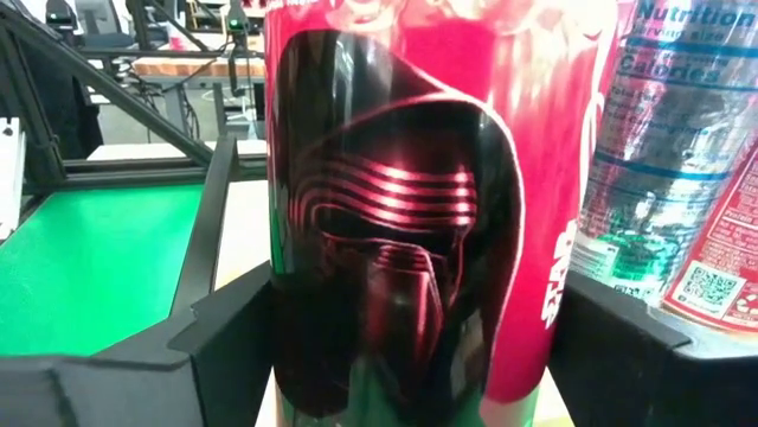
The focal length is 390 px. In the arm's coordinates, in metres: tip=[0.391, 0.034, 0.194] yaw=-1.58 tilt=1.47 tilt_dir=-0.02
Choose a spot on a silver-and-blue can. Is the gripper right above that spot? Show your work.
Silver-and-blue can: pixel (681, 154)
Where the gripper would land: below the picture
Gap right in the picture ≈ 0.080 m
Gap up in the picture ≈ 0.019 m
Picture right, in the arm's axes = (cos(yaw), sin(yaw)) = (cos(-1.58), sin(-1.58)) = (-0.009, -1.000)
Picture up, in the arm's axes = (-sin(yaw), cos(yaw)) = (1.000, -0.009)
Move = gap right · picture right + gap up · picture up = 0.080 · (-0.009, -1.000) + 0.019 · (1.000, -0.009) = (0.018, -0.080) m
Goal = tip + move = (0.391, 0.034) + (0.018, -0.080) = (0.409, -0.046) m
Length of the move = √(0.018² + (-0.080)²) = 0.082 m
Lined up (within 0.02 m)? 0.082 ≥ 0.02, so no
